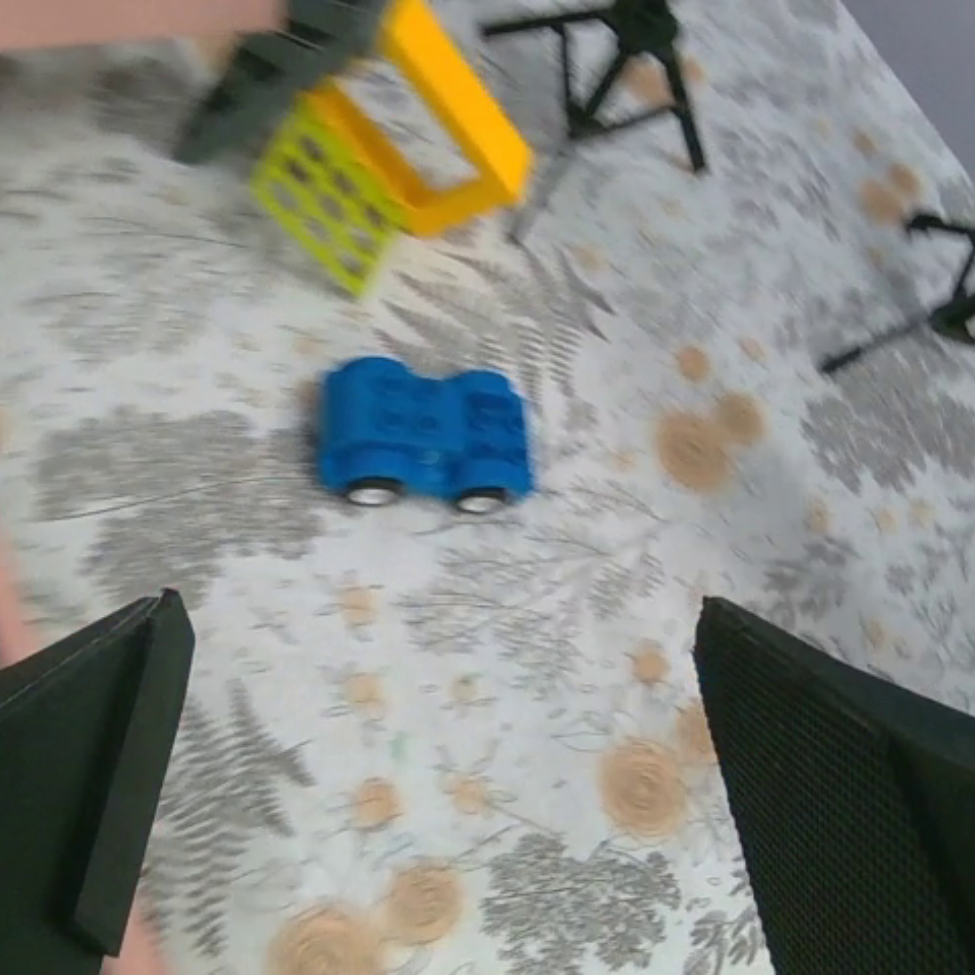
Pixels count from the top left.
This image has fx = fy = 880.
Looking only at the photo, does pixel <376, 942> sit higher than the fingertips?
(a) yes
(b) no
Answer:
b
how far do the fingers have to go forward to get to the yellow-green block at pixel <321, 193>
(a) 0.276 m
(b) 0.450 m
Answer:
a
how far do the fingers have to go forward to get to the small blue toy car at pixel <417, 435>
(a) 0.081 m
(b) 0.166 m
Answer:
b
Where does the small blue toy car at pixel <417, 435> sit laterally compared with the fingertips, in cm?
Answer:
left by 1.1 cm
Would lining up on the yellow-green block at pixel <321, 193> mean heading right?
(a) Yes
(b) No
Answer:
b
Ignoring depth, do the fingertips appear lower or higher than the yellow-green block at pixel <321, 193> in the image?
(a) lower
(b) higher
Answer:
a
